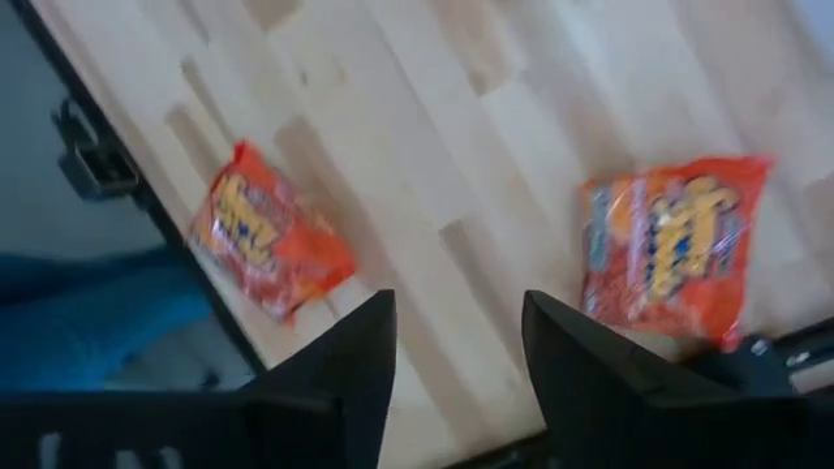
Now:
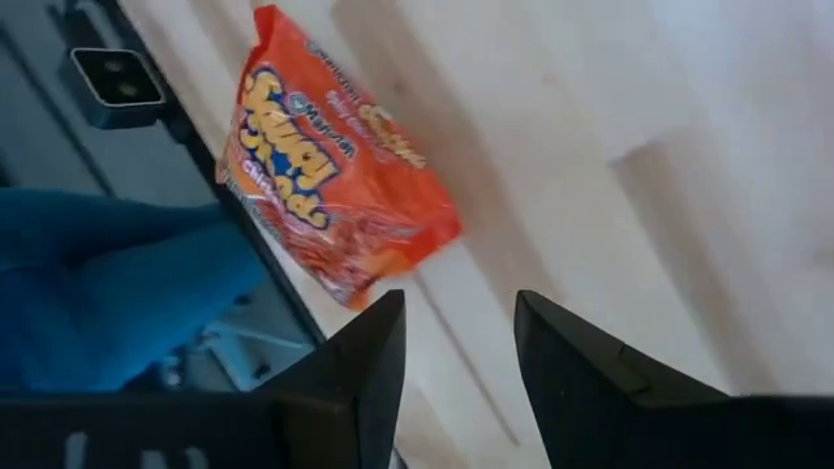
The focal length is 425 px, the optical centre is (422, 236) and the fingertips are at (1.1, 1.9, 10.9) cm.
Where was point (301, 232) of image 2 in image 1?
[253, 274]
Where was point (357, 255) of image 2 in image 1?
[291, 288]
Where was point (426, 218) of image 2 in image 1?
[335, 264]
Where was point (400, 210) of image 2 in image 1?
[319, 259]
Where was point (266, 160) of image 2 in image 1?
[232, 228]
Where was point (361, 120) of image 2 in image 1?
[296, 205]
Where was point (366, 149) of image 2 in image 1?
[299, 222]
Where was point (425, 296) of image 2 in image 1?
[332, 313]
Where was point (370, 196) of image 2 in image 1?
[301, 251]
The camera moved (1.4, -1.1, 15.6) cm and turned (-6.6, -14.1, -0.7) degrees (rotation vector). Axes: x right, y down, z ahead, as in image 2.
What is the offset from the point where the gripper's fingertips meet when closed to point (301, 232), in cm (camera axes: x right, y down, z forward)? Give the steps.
In image 1: (253, 274)
Lens distortion: small
Without the rotation = (253, 274) rotated by (6.6, 14.1, 0.7) degrees = (366, 223)
Disparity in x = 366 − 301 = 65 px
Pixels from centre = 366 − 422 = -56 px
Depth = (focal length × move right − pixels from centre × move ahead) ÷ disparity = (425 × 1.4 − (-56) × 15.6) ÷ 65 = (595 − (-873.6)) ÷ 65 = 1468.6 ÷ 65 = 22.6 cm
Right of the camera = (x − centre x) × depth ÷ focal length = (301 − 422) × 22.6 ÷ 425 = -6.4 cm
Down from the camera = (y − centre y) × depth ÷ focal length = (232 − 236) × 22.6 ÷ 425 = -0.2 cm
Offset = (right, down, depth) − fingertips = (-6.4, -0.2, 22.6) − (1.1, 1.9, 10.9) = (-7.5, -2.1, 11.7) cm
If I closed now, would that point be between the fingertips? no
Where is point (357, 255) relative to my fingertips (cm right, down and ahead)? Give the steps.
In image 1: (291, 288)
Lens distortion: small
Without the rotation = (291, 288) rotated by (6.6, 14.1, 0.7) degrees = (400, 236)
Disparity in x = 400 − 357 = 43 px
Pixels from centre = 400 − 422 = -22 px
Depth = (focal length × move right − pixels from centre × move ahead) ÷ disparity = (425 × 1.4 − (-22) × 15.6) ÷ 43 = (595 − (-343.2)) ÷ 43 = 938.2 ÷ 43 = 21.8 cm
Right of the camera = (x − centre x) × depth ÷ focal length = (357 − 422) × 21.8 ÷ 425 = -3.3 cm
Down from the camera = (y − centre y) × depth ÷ focal length = (255 − 236) × 21.8 ÷ 425 = 1.0 cm
Offset = (right, down, depth) − fingertips = (-3.3, 1.0, 21.8) − (1.1, 1.9, 10.9) = (-4.4, -0.9, 10.9) cm
If I closed now, would that point be between the fingertips? no
